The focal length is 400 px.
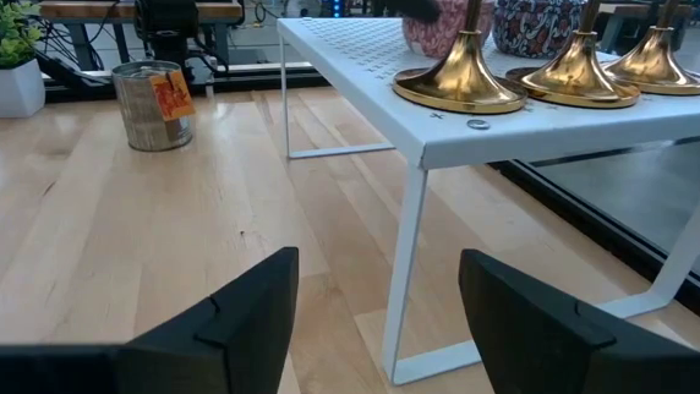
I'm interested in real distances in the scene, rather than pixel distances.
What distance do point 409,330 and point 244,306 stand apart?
0.698 ft

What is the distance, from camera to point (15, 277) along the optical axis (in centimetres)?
28.7

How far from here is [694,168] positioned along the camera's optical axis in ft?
7.094

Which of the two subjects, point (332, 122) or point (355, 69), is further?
point (332, 122)

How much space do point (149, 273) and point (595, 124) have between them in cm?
30.1

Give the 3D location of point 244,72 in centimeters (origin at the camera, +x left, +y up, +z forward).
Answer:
(19.0, 22.3, 71.2)

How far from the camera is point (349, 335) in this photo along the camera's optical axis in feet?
0.845

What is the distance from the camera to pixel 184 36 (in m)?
0.618

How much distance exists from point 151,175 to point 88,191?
6.0cm

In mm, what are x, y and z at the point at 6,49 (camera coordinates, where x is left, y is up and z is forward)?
(431, 185, 492)

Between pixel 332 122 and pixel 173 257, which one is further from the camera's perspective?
pixel 332 122

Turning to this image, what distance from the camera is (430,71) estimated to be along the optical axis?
19.6 centimetres

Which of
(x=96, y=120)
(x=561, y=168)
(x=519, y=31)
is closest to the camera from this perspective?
(x=519, y=31)

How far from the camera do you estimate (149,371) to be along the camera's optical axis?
0.129 ft

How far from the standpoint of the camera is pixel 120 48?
2.463m

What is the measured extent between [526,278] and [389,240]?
26.2cm

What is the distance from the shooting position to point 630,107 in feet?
0.651

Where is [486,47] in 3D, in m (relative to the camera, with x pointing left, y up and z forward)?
(-0.108, 0.118, 0.314)

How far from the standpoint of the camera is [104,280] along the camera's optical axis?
0.949 ft

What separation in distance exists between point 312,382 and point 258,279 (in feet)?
0.561

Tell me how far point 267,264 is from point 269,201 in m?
0.306

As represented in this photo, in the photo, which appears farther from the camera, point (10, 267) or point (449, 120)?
point (10, 267)

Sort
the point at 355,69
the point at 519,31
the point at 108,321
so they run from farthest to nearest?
the point at 519,31 > the point at 108,321 > the point at 355,69
